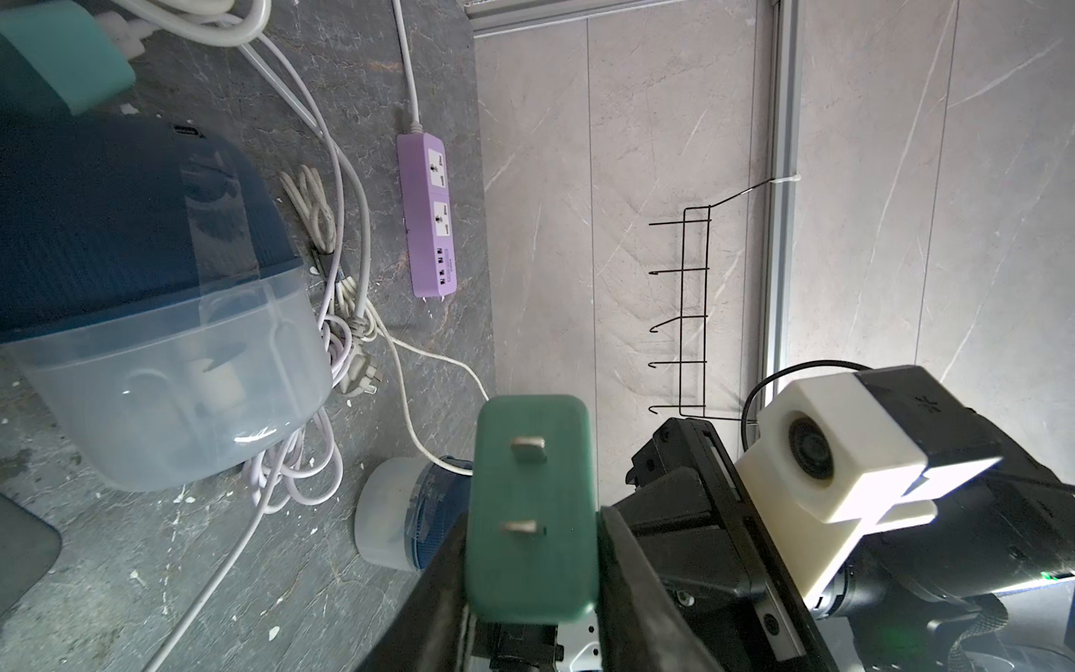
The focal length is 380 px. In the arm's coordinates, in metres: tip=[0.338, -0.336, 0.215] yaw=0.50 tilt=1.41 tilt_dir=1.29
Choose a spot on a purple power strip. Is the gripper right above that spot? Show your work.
Purple power strip: at (423, 171)
Where the gripper would land: (5, 509)
Offset right in the image ≈ 0.186 m
Offset up in the image ≈ 0.271 m
Image right, in the arm's axes = (cos(yaw), sin(yaw)) = (cos(0.50), sin(0.50)) = (0.878, 0.479)
Image up, in the arm's axes = (-sin(yaw), cos(yaw)) = (-0.479, 0.878)
Move = offset right × image right + offset up × image up = 0.186 × (0.878, 0.479) + 0.271 × (-0.479, 0.878) = (0.033, 0.327) m
Goal = tip + move = (0.338, -0.336) + (0.033, 0.327) = (0.371, -0.009) m
Distance to move = √(0.033² + 0.327²) = 0.329 m
Lined up (within 0.02 m)? 0.329 ≥ 0.02, so no
